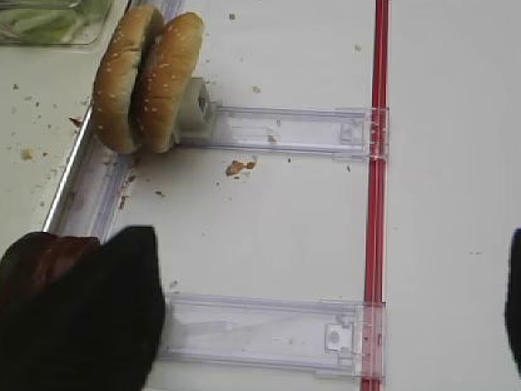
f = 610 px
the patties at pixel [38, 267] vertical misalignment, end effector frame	0.100 m down
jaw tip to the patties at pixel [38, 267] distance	0.218 m
